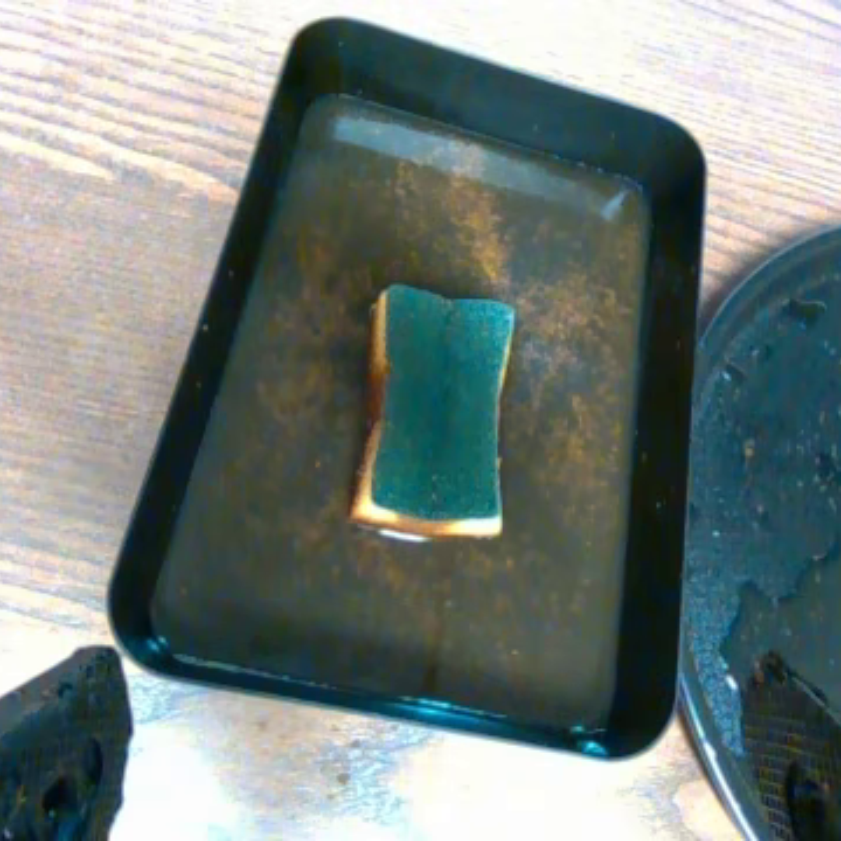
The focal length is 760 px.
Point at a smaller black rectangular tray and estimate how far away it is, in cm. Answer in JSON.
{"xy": [456, 178], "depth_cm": 34.9}
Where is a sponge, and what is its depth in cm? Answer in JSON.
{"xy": [440, 339], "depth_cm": 28.8}
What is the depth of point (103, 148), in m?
0.32
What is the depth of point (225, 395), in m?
0.29
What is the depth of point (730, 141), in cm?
39.7
